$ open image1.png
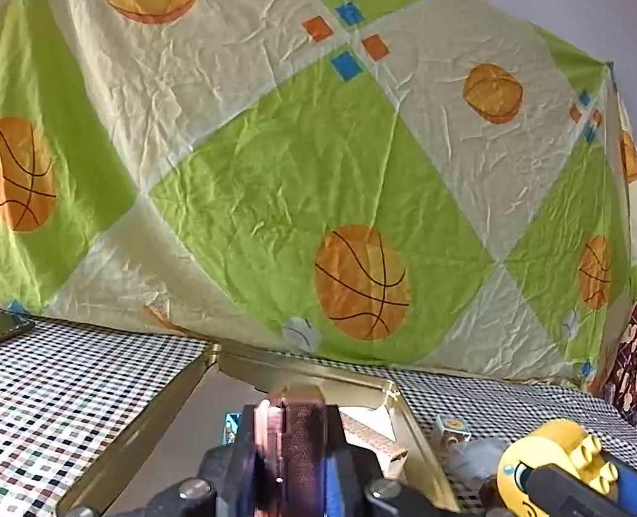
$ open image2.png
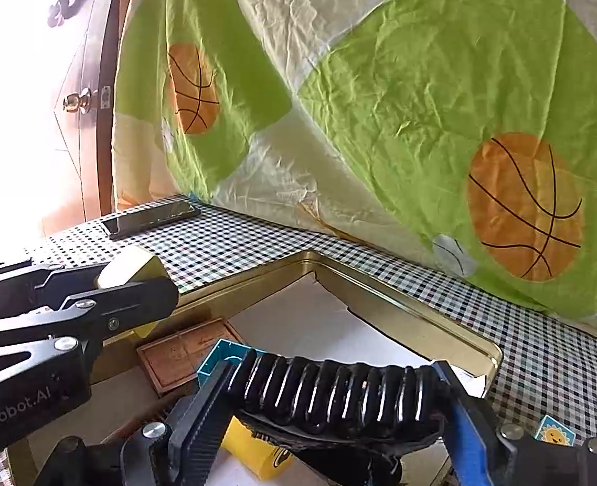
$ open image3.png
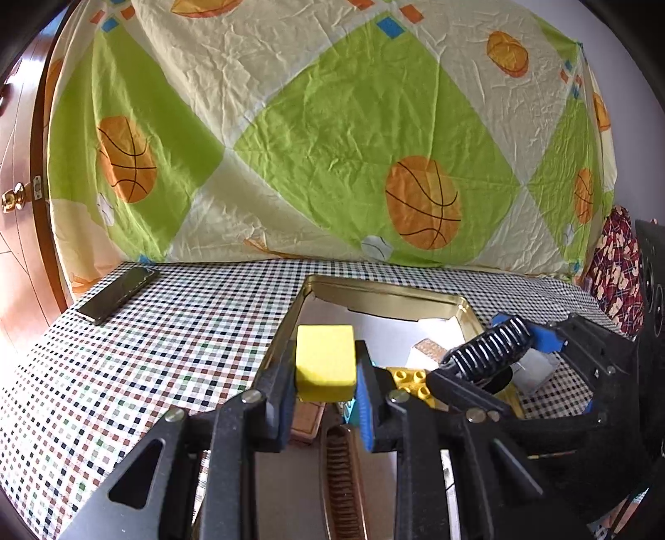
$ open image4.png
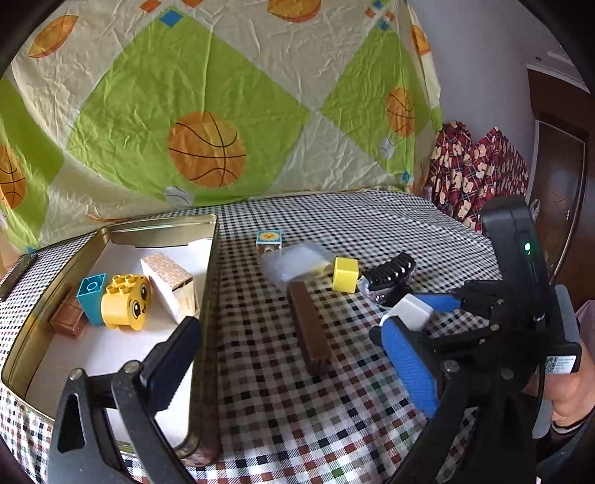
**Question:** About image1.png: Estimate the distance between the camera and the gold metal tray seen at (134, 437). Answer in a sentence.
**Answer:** The camera is 18.8cm from the gold metal tray seen at (134, 437).

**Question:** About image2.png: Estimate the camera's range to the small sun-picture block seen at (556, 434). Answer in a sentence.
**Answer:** The depth is 13.4cm.

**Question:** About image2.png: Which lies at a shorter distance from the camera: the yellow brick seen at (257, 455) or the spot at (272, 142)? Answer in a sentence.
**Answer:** The yellow brick seen at (257, 455) is the nearer one.

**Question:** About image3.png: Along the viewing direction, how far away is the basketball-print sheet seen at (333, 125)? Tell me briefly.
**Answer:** Close to 31.6cm.

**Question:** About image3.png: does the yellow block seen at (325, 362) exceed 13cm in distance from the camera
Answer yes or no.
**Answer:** no

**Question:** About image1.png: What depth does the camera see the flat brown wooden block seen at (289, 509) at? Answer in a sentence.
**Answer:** It's 8.3cm away.

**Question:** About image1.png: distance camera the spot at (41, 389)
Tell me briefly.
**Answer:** Estimated at 26.1cm.

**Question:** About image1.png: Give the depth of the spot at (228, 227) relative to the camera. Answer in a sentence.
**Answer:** I'd estimate 48.2cm.

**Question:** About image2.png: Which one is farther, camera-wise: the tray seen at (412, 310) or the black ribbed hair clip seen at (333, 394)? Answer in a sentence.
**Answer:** The tray is the more distant one.

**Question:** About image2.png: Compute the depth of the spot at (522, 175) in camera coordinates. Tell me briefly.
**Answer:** Maybe 27.9cm.

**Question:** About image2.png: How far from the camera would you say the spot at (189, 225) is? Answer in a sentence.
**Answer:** It's about 47.0cm away.

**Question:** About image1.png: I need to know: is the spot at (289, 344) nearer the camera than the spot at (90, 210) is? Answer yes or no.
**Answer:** no

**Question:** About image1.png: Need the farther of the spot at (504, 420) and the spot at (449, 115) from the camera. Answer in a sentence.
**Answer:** I think the spot at (449, 115).

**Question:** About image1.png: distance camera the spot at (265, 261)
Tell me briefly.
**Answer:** Depth: 49.8cm.

